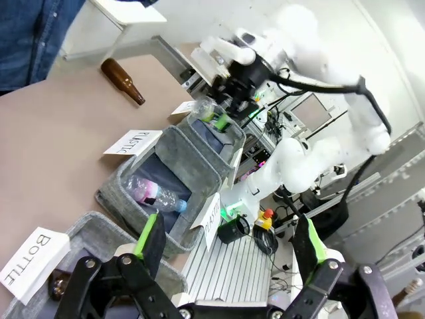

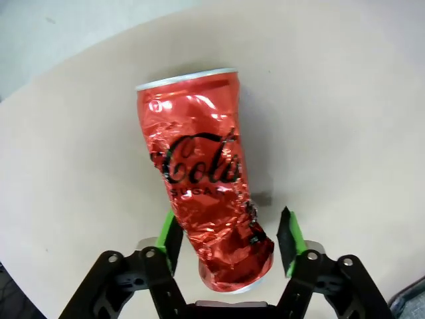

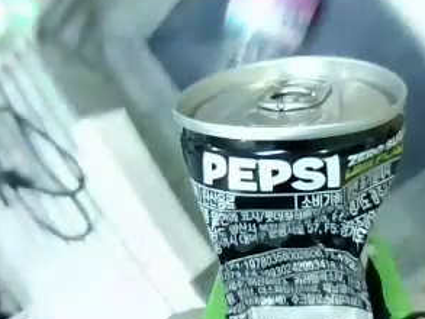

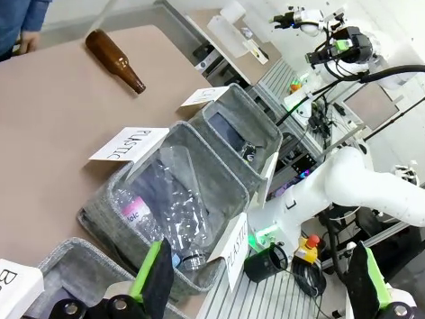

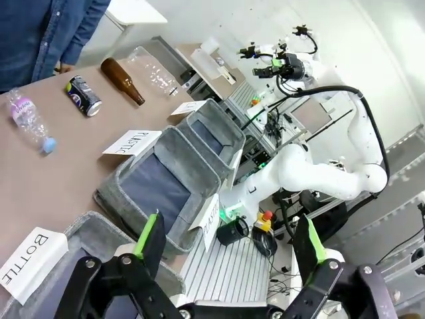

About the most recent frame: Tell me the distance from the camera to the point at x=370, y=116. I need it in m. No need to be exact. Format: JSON {"value_m": 0.7}
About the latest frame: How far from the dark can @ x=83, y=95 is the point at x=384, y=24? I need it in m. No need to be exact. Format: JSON {"value_m": 3.3}
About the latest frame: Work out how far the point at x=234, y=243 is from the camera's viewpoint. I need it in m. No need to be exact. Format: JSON {"value_m": 1.0}
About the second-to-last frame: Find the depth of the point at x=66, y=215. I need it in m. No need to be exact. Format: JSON {"value_m": 0.5}
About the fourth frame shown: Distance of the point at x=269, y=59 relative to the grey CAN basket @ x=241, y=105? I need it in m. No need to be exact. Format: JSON {"value_m": 1.5}
